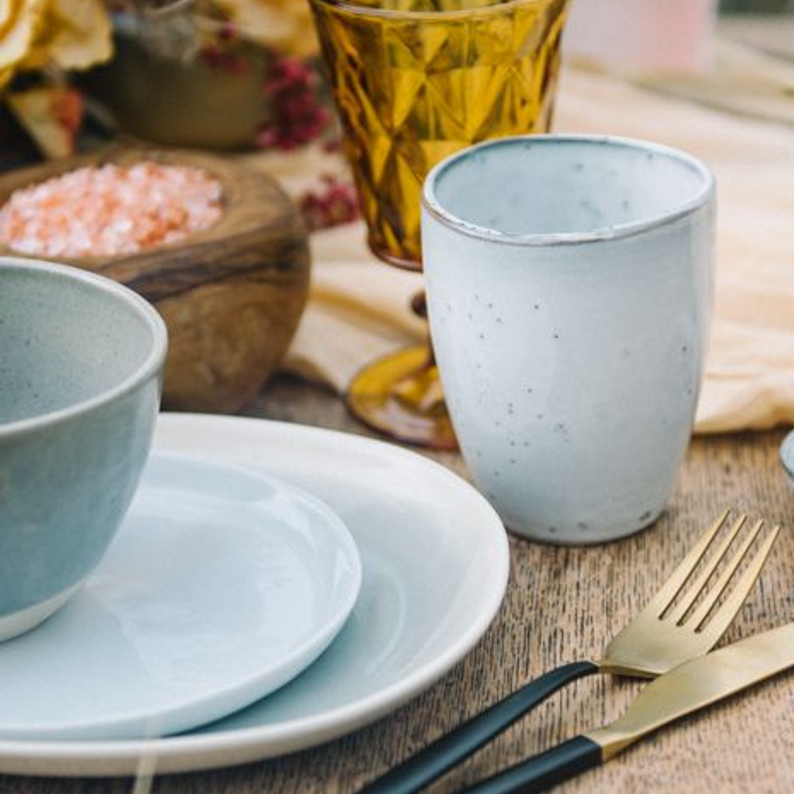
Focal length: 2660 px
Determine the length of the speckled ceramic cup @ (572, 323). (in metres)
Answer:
0.112
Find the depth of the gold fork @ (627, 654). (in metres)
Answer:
0.688
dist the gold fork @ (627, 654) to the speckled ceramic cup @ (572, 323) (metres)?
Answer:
0.091
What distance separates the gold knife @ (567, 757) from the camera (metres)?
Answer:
0.643
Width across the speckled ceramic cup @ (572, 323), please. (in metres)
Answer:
0.076
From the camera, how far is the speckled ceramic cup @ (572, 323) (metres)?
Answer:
0.714
